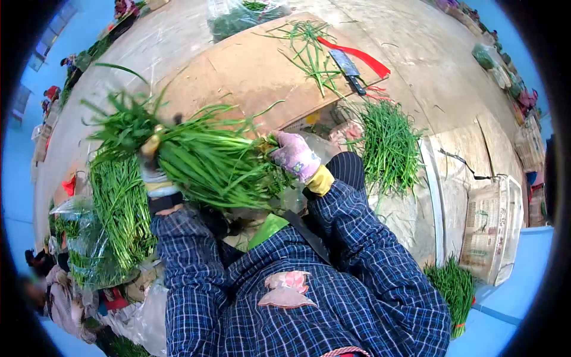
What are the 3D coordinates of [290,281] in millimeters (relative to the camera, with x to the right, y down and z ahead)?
(17, 178, 287)

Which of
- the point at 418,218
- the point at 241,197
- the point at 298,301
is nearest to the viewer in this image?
the point at 298,301

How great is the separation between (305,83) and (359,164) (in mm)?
347

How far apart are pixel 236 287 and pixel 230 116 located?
0.523 meters

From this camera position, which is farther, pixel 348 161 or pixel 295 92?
pixel 295 92

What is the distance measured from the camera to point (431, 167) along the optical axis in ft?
2.800

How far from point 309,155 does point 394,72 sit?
4.388ft

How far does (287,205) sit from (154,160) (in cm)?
62.3

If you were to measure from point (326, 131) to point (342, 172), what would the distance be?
0.541 meters

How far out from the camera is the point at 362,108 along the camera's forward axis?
3.108 feet

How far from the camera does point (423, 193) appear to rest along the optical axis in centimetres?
85.0

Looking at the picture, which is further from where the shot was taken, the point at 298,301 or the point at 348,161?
the point at 348,161

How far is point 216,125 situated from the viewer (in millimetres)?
386

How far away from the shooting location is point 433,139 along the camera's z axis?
85.1 centimetres

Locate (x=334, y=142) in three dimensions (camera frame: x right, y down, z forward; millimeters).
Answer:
(279, -193, 892)

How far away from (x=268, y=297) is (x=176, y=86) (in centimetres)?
85.2

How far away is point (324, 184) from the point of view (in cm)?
34.2

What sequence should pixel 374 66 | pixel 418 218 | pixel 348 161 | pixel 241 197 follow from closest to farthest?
pixel 241 197, pixel 348 161, pixel 374 66, pixel 418 218

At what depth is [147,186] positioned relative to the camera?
0.878 ft

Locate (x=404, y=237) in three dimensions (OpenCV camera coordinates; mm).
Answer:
(702, 324, 819)

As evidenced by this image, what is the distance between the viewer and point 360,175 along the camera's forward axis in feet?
1.503

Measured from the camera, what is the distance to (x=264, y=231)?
62.3 cm

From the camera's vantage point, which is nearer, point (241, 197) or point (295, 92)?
point (241, 197)
